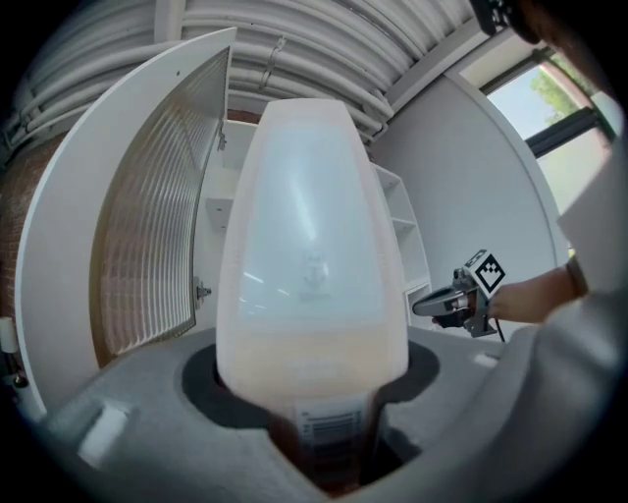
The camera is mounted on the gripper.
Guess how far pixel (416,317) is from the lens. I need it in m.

The camera is 0.70 m from pixel (416,317).

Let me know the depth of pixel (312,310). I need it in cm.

Close to 6 cm.

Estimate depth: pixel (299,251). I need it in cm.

Around 7 cm.

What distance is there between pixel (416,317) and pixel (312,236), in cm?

roughly 94 cm

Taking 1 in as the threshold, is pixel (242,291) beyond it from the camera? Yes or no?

Yes.

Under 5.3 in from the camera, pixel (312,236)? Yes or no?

Yes.

